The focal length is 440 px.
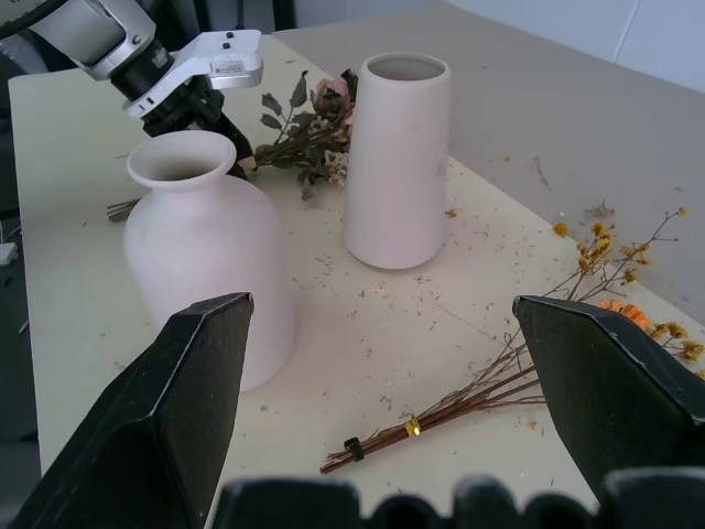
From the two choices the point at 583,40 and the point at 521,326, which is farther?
the point at 583,40

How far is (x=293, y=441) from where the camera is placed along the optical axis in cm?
24.8

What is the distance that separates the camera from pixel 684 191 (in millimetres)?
429

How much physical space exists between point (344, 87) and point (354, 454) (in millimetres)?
333

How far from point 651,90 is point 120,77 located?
670 millimetres

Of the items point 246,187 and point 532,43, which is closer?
point 246,187

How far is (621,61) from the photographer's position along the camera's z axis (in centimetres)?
66.5

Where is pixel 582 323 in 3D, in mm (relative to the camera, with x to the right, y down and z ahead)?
(42, 11, 78)

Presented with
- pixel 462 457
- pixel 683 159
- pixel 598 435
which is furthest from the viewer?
pixel 683 159

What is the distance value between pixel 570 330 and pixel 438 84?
0.21 metres

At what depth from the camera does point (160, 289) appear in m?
0.20

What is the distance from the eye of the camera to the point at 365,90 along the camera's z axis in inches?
10.55

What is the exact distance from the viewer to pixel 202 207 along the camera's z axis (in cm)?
19.3

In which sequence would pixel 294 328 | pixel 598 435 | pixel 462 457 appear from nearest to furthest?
pixel 598 435
pixel 462 457
pixel 294 328

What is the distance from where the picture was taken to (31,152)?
1.544 feet

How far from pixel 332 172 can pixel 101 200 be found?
0.714 feet

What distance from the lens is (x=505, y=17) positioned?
2.643 feet

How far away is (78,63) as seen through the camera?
0.30m

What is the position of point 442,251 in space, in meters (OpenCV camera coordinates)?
(0.078, -0.009, 0.362)

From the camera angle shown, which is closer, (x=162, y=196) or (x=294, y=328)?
(x=162, y=196)

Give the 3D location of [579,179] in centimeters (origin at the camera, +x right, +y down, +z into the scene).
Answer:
(23.9, -8.7, 44.8)
